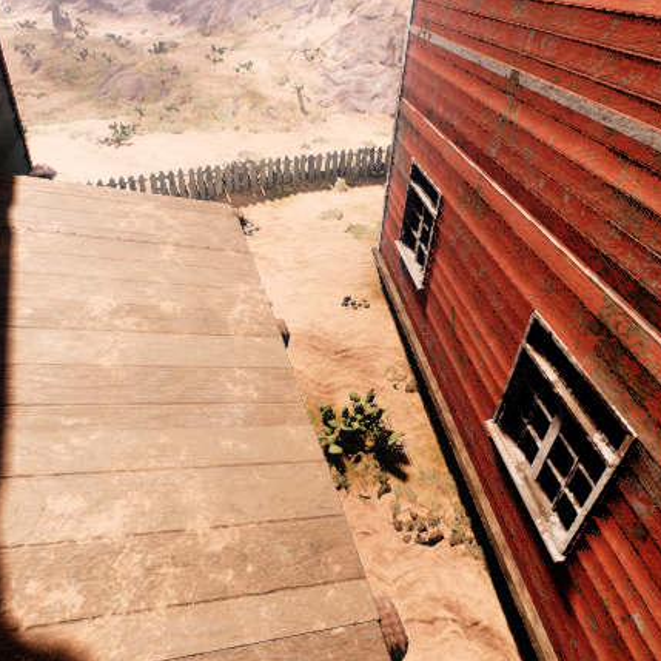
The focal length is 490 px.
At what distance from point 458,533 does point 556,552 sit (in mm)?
2091

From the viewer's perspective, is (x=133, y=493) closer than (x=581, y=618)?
Yes

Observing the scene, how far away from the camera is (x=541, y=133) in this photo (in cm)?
422

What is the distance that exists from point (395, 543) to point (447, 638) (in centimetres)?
109

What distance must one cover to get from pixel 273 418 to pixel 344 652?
1163mm

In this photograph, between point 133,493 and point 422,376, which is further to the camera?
point 422,376

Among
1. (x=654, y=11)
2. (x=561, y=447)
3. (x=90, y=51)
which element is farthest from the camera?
(x=90, y=51)

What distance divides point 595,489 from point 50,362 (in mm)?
3760

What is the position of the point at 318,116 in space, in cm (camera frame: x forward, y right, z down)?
(1907, -53, -858)

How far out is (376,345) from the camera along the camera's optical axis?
29.5 feet

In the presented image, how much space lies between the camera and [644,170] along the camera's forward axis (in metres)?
3.17

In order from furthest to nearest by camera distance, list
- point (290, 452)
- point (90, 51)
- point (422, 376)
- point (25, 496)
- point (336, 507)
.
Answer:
point (90, 51)
point (422, 376)
point (290, 452)
point (336, 507)
point (25, 496)

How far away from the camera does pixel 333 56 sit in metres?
21.0

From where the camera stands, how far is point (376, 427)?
7323 mm

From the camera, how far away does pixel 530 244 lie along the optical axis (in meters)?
4.48

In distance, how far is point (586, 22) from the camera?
3586 millimetres

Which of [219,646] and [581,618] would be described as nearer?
[219,646]

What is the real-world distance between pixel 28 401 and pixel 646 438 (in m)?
3.64

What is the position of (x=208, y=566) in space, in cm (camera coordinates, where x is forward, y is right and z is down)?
(202, -49, 93)

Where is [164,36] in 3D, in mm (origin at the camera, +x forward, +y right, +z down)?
(31790, -11437, -20173)

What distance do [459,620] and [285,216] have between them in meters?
9.83

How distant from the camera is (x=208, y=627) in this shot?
6.07 ft

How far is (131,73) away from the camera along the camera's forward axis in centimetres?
2063
